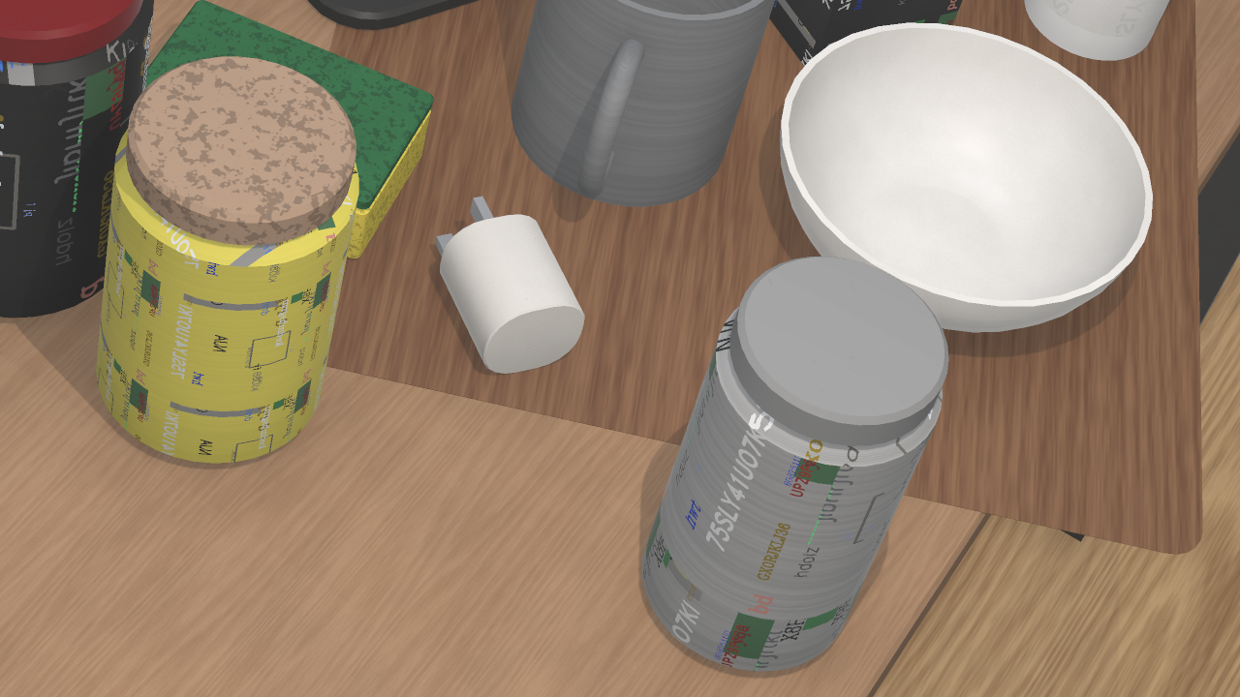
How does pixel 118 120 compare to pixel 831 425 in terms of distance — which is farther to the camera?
pixel 118 120

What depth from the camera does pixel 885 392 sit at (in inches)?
36.11

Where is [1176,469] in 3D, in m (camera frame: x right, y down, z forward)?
(0.217, 0.047, 1.119)

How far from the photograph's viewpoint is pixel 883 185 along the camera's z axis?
46.46 inches

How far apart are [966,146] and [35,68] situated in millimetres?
414

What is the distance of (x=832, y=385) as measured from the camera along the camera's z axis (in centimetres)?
91.5

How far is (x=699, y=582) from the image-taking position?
987 millimetres

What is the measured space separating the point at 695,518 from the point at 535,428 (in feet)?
0.38

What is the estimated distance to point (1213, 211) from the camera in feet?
6.19

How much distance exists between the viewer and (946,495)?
108.8cm

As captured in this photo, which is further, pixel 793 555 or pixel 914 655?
pixel 914 655

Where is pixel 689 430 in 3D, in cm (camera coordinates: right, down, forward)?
(2.3, 2.8, 97.1)

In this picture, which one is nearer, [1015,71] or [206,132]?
[206,132]

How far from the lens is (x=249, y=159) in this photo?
0.94 m

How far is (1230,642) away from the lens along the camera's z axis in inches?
83.25

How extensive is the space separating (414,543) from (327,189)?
149 mm

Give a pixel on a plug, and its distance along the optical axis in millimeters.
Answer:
(510,290), 1060 millimeters

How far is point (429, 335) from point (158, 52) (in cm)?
17.4
